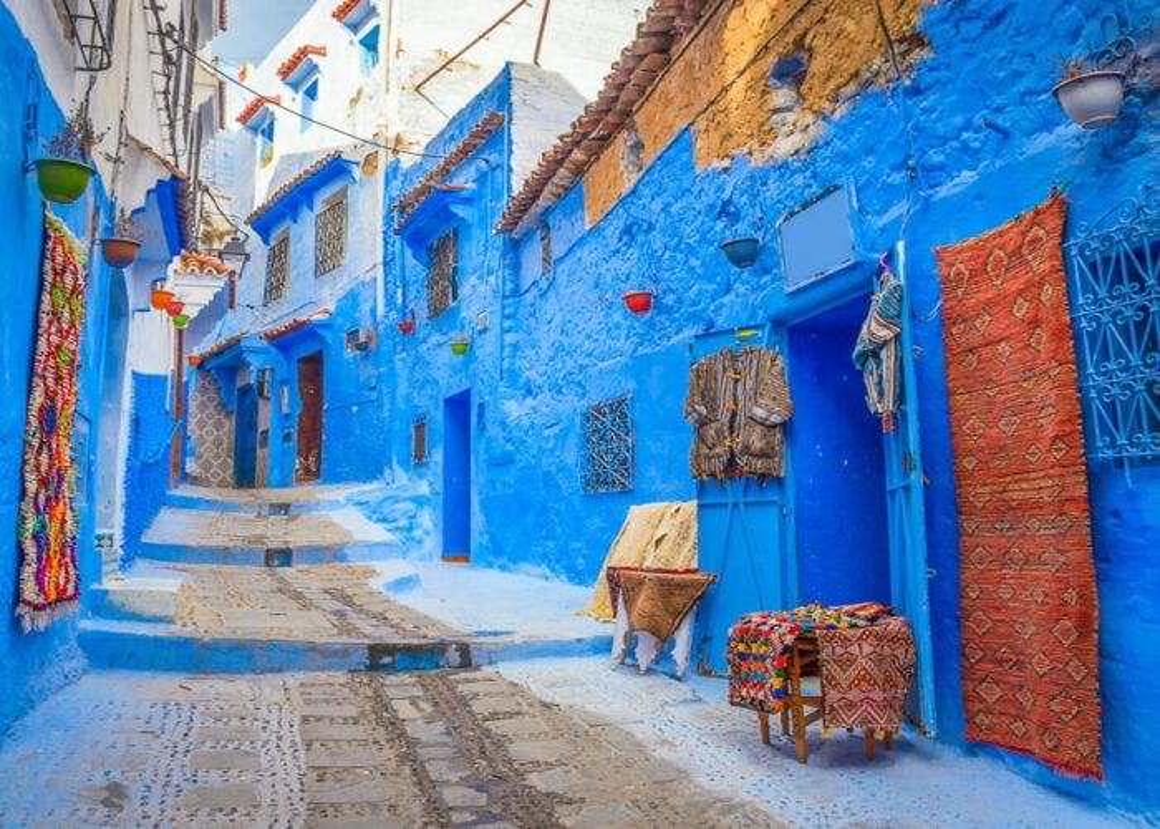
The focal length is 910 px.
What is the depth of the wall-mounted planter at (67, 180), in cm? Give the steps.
Opposite edges: (35, 173), (93, 173)
Physical size ~ 26.5 cm
Size in the image = 93 - 35 = 58 px
Depth = focal length * physical size / size in the image = 910 * 26.5 / 58 = 415.8 cm
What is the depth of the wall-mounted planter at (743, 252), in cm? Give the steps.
Opposite edges: (720, 247), (760, 247)
Physical size ~ 27.0 cm
Size in the image = 760 - 720 = 40 px
Depth = focal length * physical size / size in the image = 910 * 27.0 / 40 = 614.2 cm
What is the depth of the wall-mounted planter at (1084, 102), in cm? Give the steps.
Opposite edges: (1052, 94), (1125, 94)
Physical size ~ 26.8 cm
Size in the image = 1125 - 1052 = 73 px
Depth = focal length * physical size / size in the image = 910 * 26.8 / 73 = 334.1 cm
